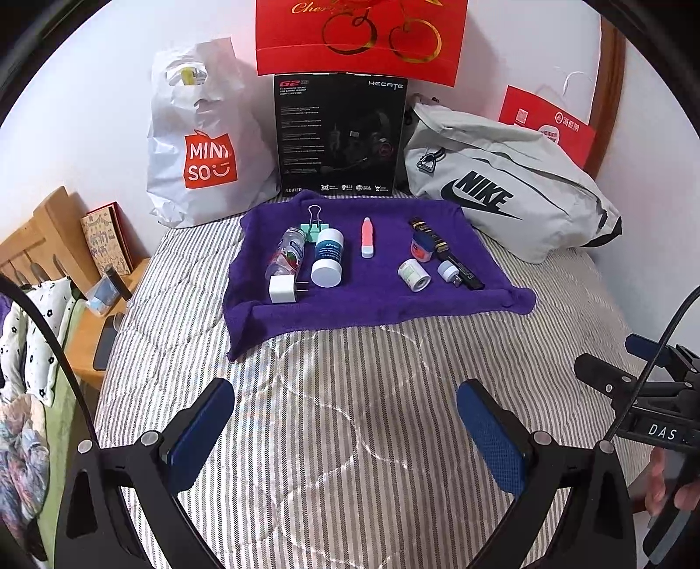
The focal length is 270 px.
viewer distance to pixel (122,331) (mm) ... 281
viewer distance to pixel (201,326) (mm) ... 295
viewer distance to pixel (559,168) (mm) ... 281
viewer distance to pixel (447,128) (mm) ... 336
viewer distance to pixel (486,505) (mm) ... 175
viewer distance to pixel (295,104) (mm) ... 332
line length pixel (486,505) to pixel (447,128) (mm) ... 495
